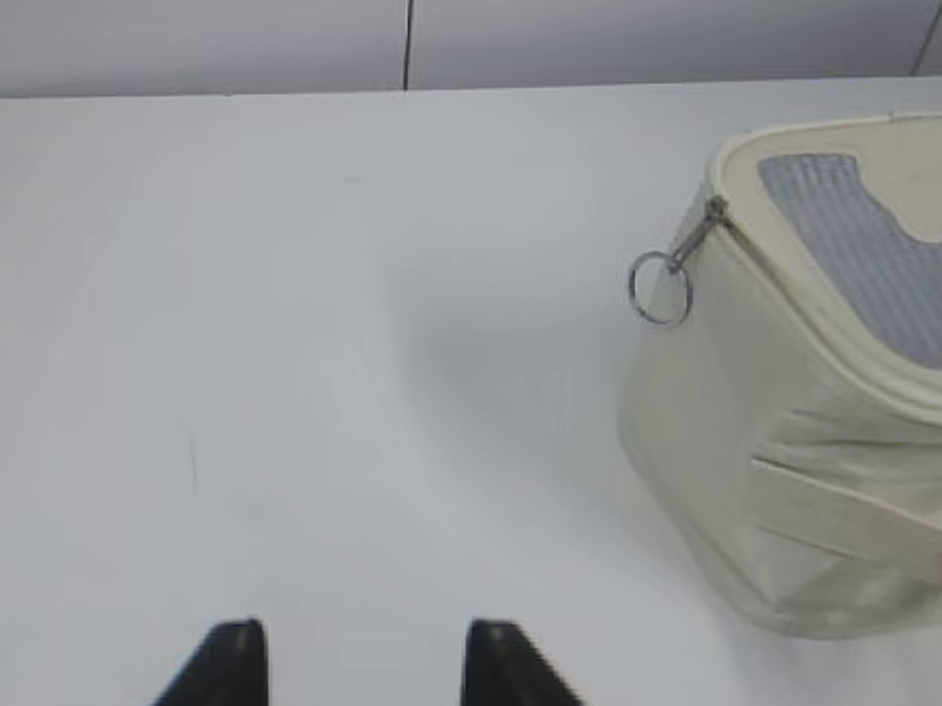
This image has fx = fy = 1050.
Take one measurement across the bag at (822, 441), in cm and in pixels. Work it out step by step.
Physical size ≈ 19.5 cm
Opposite edges: (822, 125), (822, 636)
Size in pixels = 636 − 125 = 511 px
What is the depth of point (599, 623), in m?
0.418
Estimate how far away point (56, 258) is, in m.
0.573
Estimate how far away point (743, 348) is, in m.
0.365
